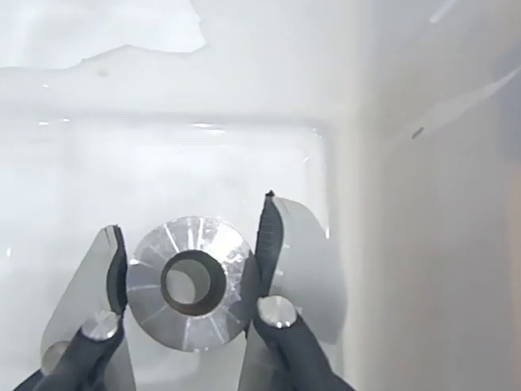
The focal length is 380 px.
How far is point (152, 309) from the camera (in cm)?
10.4
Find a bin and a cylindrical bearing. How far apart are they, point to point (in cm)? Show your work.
Bin: pixel (390, 68), depth ~ 12.0 cm
Cylindrical bearing: pixel (193, 277), depth ~ 10.7 cm
Offset in the image plane ~ 9.1 cm
Depth offset = 12.0 - 10.7 = 1.3 cm
Straight-line distance = sqrt(offset in the image plane**2 + depth offset**2) = sqrt(9.1**2 + 1.3**2) = 9.2 cm
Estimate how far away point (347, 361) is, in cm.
15.1
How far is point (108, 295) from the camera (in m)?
0.10
